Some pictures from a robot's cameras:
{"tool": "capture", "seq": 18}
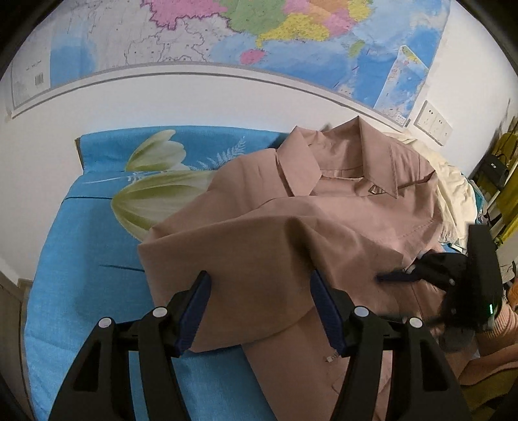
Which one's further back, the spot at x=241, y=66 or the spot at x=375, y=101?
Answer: The spot at x=375, y=101
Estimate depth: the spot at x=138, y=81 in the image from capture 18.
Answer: 8.0 inches
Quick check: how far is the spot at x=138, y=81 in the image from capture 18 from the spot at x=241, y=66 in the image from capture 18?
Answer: 6.2 inches
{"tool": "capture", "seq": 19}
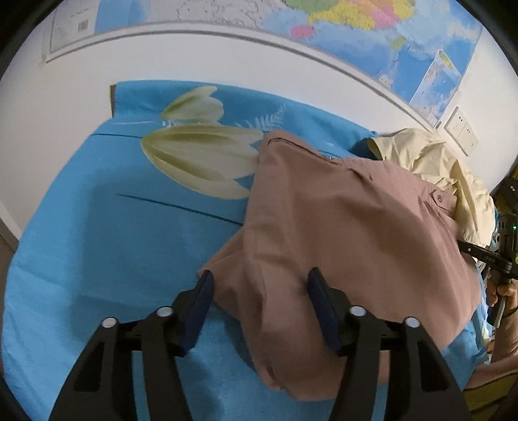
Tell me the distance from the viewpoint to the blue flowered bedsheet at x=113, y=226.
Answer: 5.3 inches
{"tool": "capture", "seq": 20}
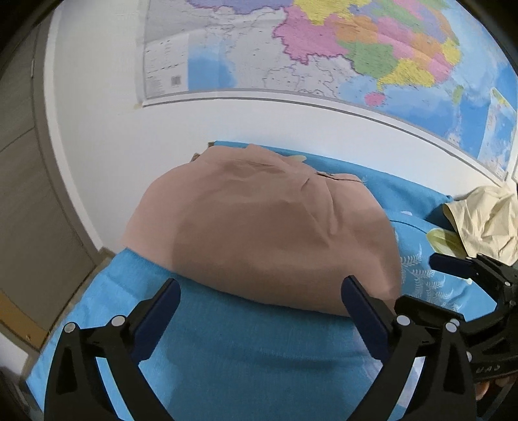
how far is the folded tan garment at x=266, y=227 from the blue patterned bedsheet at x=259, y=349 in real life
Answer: 4.1 inches
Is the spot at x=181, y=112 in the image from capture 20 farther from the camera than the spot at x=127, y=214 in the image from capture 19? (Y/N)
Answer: Y
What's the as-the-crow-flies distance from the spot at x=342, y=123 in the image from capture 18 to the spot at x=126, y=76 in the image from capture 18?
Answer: 15.8 inches
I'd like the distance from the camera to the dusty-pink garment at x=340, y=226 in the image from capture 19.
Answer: 5.5 inches
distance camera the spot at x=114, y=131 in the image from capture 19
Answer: 8.0 inches
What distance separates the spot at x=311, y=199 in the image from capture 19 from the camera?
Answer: 6.0 inches
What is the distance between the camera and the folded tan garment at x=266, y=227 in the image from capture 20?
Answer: 6.9 inches
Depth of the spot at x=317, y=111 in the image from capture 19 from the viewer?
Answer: 12.3 inches
